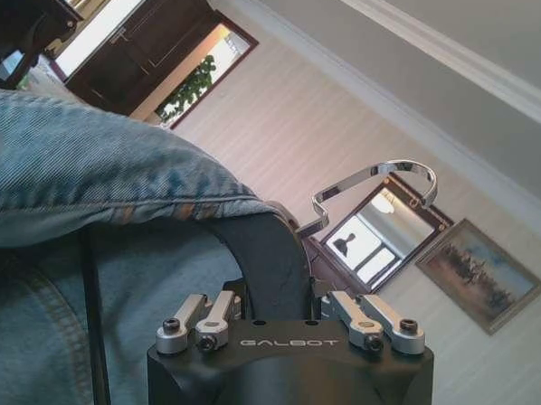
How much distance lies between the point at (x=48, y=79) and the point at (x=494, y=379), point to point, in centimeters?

512.2

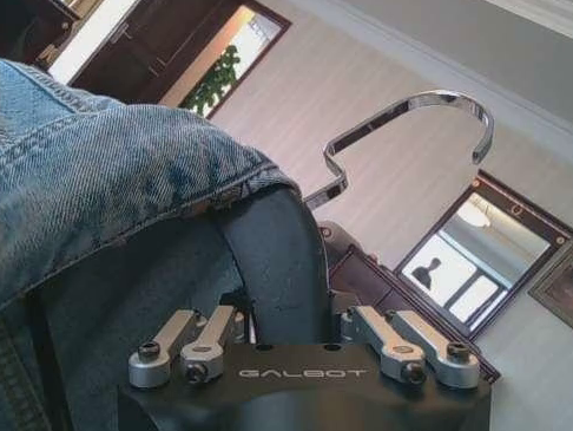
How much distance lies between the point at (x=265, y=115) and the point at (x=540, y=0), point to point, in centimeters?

241.2

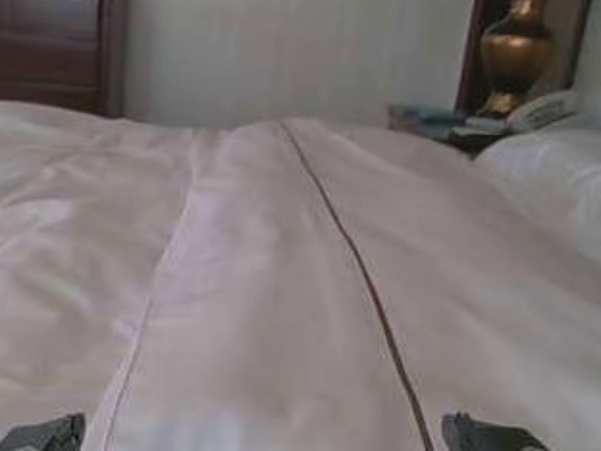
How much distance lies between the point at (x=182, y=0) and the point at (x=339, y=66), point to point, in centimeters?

78.8

